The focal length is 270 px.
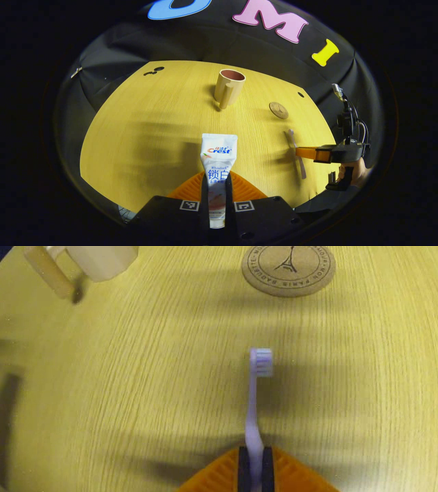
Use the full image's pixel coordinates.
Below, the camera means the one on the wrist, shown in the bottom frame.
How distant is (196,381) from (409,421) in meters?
0.174

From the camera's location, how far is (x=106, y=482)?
19.3cm

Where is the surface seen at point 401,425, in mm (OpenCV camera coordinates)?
(134, 53, 156)

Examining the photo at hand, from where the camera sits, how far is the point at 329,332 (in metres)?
0.198

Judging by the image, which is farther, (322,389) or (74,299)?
(74,299)

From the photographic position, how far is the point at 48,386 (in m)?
0.244

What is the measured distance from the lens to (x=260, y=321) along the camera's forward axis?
0.217 metres

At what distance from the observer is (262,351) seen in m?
0.196

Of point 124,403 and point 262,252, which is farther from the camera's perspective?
point 262,252

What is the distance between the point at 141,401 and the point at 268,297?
0.153 metres

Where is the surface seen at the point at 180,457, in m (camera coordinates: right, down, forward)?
(-0.030, 0.078, 0.188)

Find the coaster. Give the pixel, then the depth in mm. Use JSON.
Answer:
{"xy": [287, 266], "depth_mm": 232}

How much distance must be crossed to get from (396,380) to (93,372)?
0.271 m

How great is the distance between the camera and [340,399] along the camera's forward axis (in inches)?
6.97

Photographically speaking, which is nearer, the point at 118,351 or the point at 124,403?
the point at 124,403

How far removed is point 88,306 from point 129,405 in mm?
155

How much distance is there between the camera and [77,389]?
234mm

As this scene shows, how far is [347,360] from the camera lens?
18.6cm

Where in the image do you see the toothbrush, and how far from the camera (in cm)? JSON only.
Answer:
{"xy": [254, 437], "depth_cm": 15.2}
